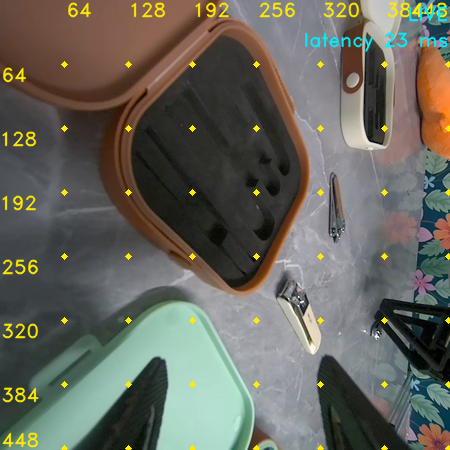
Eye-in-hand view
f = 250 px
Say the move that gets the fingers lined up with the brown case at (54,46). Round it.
left by 6 centimetres, up by 10 centimetres

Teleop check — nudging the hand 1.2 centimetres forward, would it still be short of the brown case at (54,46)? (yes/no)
yes

